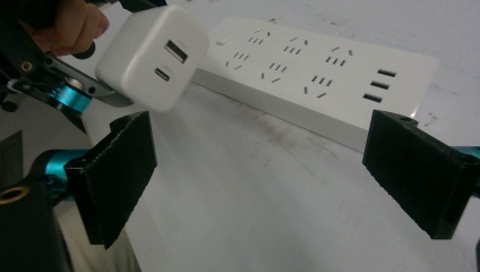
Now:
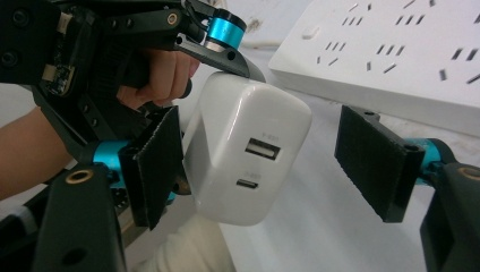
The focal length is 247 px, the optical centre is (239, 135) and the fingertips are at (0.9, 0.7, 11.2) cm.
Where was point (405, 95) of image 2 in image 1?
[283, 100]
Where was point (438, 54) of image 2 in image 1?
[305, 77]
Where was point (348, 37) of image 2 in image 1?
[251, 52]
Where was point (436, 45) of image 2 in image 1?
[304, 71]
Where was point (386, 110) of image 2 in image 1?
[270, 111]
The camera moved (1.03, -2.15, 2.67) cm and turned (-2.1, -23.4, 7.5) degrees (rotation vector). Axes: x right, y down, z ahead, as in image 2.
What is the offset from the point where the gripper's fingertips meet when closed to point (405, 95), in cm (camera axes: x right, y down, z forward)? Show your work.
Match in image 1: (283, 100)
Lens distortion: small
Without the rotation = (283, 100) rotated by (2.1, 23.4, -7.5) degrees = (396, 70)
Disparity in y = 70 - 95 = -25 px
Pixels from centre = 70 - 135 = -65 px
Depth = (focal length × move down - pixels from centre × move ahead) / disparity = (247 × (-2.15) - (-65) × 2.67) / (-25) = (-531.05 - (-173.55)) / (-25) = -357.5 / (-25) = 14.3 cm
Right of the camera = (x - centre x) × depth / focal length = (405 - 239) × 14.3 / 247 = 9.6 cm
Down from the camera = (y - centre y) × depth / focal length = (95 - 135) × 14.3 / 247 = -2.3 cm
From the fingertips = (right, down, depth) - fingertips = (9.6, -2.3, 14.3) - (0.9, 0.7, 11.2) = (8.7, -3.0, 3.1) cm
Would the fingertips close on that exact spot? no
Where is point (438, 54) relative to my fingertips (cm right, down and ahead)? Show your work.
Match in image 1: (305, 77)
Lens distortion: small
Without the rotation = (305, 77) rotated by (2.1, 23.4, -7.5) degrees = (424, 35)
Disparity in y = 35 - 54 = -19 px
Pixels from centre = 35 - 135 = -100 px
Depth = (focal length × move down - pixels from centre × move ahead) / disparity = (247 × (-2.15) - (-100) × 2.67) / (-19) = (-531.05 - (-267)) / (-19) = -264.05 / (-19) = 13.9 cm
Right of the camera = (x - centre x) × depth / focal length = (438 - 239) × 13.9 / 247 = 11.2 cm
Down from the camera = (y - centre y) × depth / focal length = (54 - 135) × 13.9 / 247 = -4.6 cm
From the fingertips = (right, down, depth) - fingertips = (11.2, -4.6, 13.9) - (0.9, 0.7, 11.2) = (10.3, -5.3, 2.7) cm
Would the fingertips close on that exact spot? no
